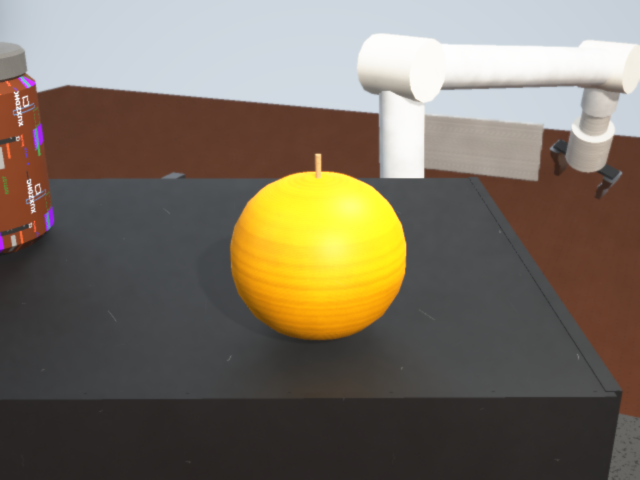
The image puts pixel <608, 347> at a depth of 2.32 m.
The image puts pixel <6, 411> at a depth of 0.31 m.
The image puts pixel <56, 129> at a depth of 4.90 m.
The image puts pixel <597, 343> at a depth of 2.34 m.
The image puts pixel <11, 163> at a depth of 0.43 m.
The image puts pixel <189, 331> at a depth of 0.36 m.
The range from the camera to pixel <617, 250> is 3.03 m.
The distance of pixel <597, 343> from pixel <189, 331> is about 2.19 m.
